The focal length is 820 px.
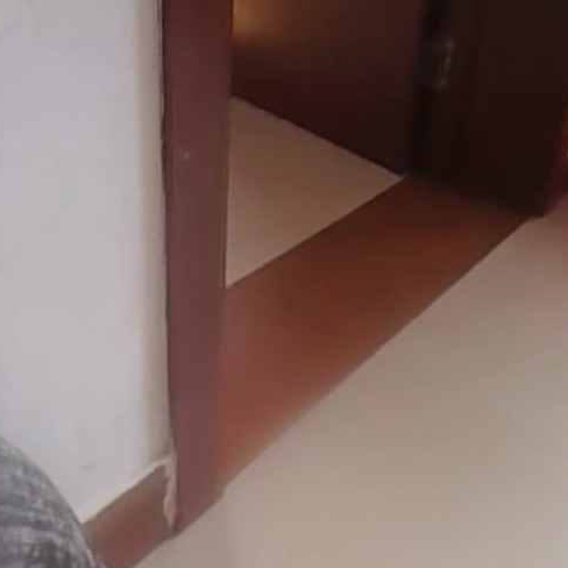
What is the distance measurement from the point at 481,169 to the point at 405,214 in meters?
0.557

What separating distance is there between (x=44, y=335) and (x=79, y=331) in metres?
0.039

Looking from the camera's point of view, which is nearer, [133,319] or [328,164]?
[133,319]

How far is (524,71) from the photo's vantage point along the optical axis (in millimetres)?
1723

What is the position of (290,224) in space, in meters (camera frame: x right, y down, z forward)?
(0.014, -0.123, 1.671)

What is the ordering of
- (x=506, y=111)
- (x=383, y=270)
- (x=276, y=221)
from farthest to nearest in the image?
1. (x=506, y=111)
2. (x=276, y=221)
3. (x=383, y=270)

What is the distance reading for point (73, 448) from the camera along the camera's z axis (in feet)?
2.386

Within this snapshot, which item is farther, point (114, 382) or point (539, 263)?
point (539, 263)

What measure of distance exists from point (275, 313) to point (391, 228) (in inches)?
11.89

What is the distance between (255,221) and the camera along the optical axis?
165.6cm

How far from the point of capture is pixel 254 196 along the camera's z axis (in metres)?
1.658

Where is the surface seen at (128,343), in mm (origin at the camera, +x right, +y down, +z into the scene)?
(-137, 53, 744)

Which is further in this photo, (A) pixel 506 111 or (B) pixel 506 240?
(A) pixel 506 111

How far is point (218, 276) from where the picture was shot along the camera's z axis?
46.58 inches

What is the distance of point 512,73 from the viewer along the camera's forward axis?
1.749 metres

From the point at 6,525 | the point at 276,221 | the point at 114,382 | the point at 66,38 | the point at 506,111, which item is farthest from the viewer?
the point at 506,111

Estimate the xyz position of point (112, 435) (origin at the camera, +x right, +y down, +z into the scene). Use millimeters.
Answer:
(-156, 138, 772)

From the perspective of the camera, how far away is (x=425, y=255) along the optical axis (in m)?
1.395

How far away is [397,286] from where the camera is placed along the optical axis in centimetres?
134.1

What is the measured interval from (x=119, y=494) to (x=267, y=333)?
49.7cm

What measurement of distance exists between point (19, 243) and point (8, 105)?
4.01 inches

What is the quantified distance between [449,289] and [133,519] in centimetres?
69.0

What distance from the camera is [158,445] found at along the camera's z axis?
2.760ft
